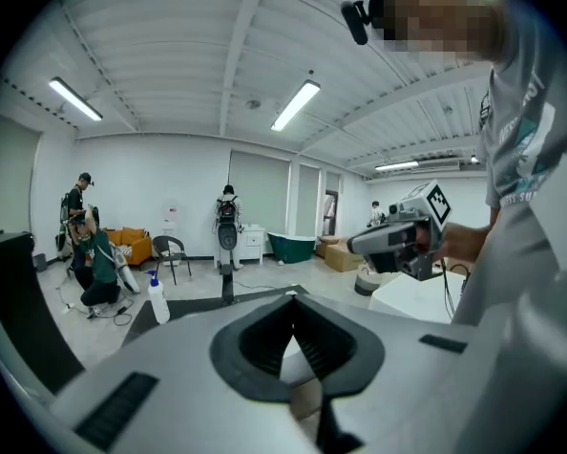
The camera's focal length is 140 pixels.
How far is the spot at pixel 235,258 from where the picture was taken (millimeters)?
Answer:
2502
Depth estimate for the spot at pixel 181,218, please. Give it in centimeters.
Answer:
255.7
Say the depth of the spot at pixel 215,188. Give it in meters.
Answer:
2.799
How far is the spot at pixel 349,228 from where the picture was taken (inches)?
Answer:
176.6
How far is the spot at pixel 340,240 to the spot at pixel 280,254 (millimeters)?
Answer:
1461
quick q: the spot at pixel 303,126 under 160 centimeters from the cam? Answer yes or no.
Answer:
No
